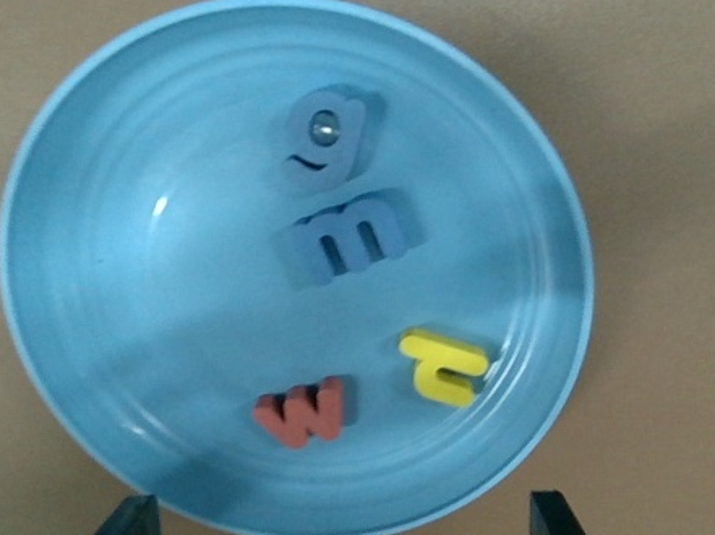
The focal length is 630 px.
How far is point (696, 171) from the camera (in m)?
0.210
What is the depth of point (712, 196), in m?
0.212
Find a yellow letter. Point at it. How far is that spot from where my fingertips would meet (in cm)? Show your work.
Where the fingertips would meet: at (346, 501), depth: about 16.4 cm
Yellow letter: at (443, 363), depth: about 22.8 cm
Forward = object depth - fingertip depth = 22.8 - 16.4 = 6.4 cm
Right of the fingertips: about 3.1 cm
Down from the fingertips: about -2.7 cm
Straight-line distance = sqrt(forward^2 + right^2 + down^2) = sqrt(6.4^2 + 3.1^2 + (-2.7)^2) = 7.6 cm
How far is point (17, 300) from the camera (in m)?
0.210
